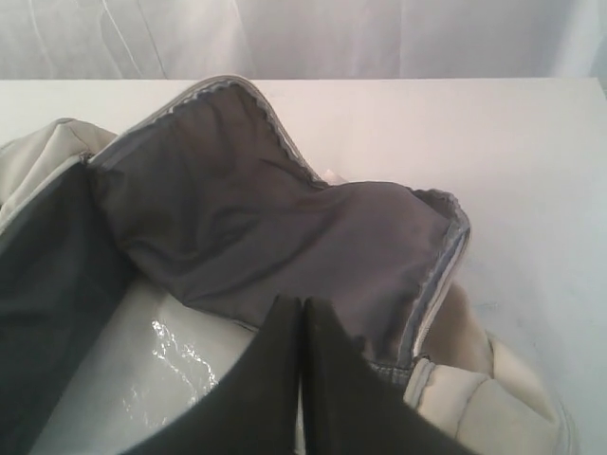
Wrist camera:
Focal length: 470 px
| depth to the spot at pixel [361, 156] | 0.60 m |
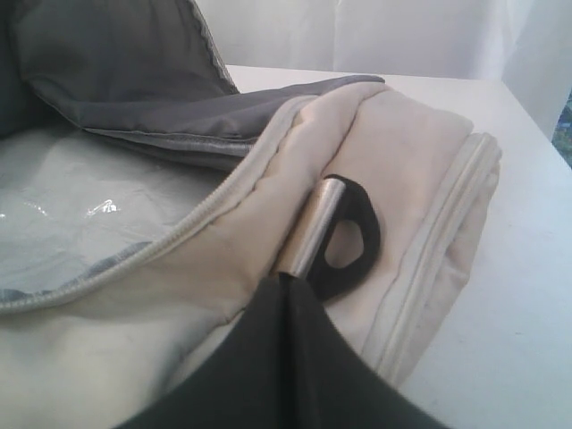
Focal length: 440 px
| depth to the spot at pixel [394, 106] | 0.20 m |
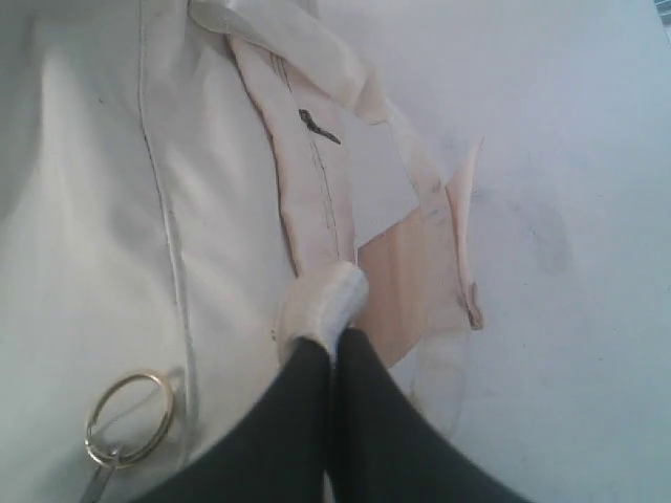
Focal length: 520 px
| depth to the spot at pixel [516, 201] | 0.41 m |
